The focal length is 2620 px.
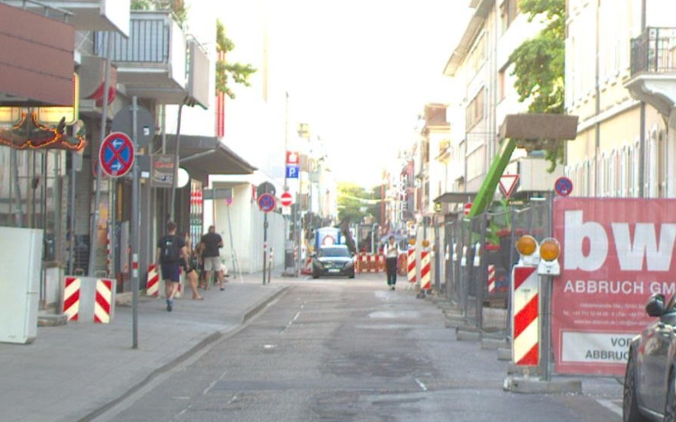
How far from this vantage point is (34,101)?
34489mm

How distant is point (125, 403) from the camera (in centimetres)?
2410

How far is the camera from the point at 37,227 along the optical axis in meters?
34.0

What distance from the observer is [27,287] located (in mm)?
33984

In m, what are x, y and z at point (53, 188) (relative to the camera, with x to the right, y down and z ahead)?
(-4.32, -0.33, 39.75)

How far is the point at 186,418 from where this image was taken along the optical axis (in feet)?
72.7

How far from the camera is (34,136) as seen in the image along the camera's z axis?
39.7m

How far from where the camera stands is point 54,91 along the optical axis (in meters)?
32.2

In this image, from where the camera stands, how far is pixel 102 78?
39832mm

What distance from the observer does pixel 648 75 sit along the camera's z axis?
216ft
